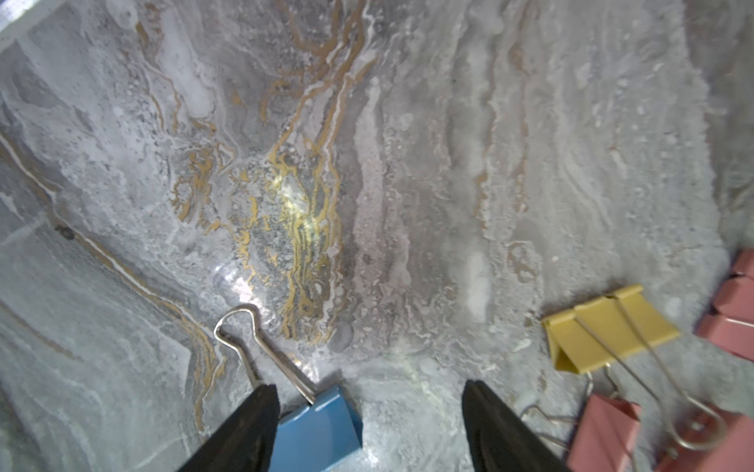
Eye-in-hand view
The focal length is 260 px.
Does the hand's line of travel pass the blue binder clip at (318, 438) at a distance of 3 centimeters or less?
no
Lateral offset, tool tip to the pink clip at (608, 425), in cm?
11.9 centimeters to the right
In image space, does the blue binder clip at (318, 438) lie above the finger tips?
no
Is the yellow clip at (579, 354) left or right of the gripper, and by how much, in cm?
9.5 centimeters to the right
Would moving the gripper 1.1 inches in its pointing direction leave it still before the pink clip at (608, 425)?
no
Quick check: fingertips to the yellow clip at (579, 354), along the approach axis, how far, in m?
0.023 meters
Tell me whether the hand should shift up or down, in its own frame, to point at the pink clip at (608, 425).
down
